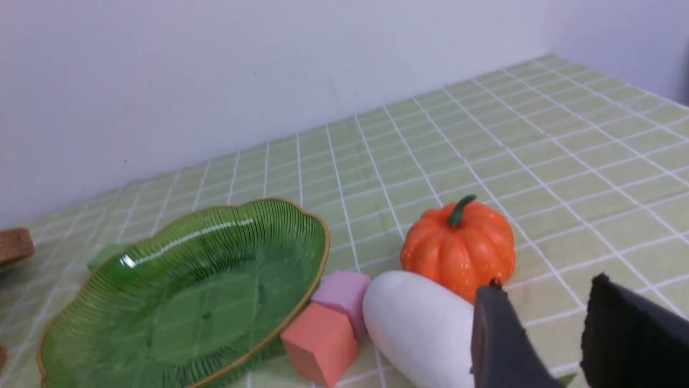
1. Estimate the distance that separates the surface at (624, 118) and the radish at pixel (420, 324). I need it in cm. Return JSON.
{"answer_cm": 39.5}
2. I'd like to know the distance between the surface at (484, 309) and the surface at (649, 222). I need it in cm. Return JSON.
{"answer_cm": 35.3}
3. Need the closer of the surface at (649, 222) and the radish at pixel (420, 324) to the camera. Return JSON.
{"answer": "radish at pixel (420, 324)"}
